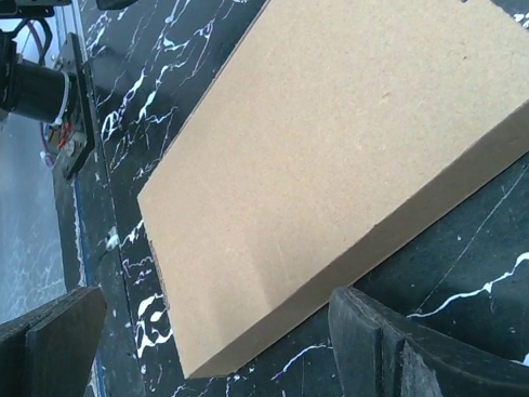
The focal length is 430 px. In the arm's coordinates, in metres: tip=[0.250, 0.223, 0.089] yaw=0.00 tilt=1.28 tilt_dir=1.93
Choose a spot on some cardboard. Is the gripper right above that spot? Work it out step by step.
Cardboard: pixel (369, 103)
Going straight down, the gripper lands at: (296, 303)
Offset right in the picture ≈ 0.045 m
Offset up in the picture ≈ 0.070 m
Picture right, in the arm's axes = (cos(yaw), sin(yaw)) = (cos(0.00), sin(0.00)) = (1.000, 0.000)
Picture up, in the arm's axes = (-sin(yaw), cos(yaw)) = (0.000, 1.000)
Move = offset right · picture right + offset up · picture up = 0.045 · (1.000, 0.000) + 0.070 · (0.000, 1.000) = (0.045, 0.070) m
New position = tip + move = (0.250, 0.223) + (0.045, 0.070) = (0.295, 0.293) m
Distance to move = √(0.045² + 0.070²) = 0.083 m
Lined up (within 0.02 m)? 0.083 ≥ 0.02, so no
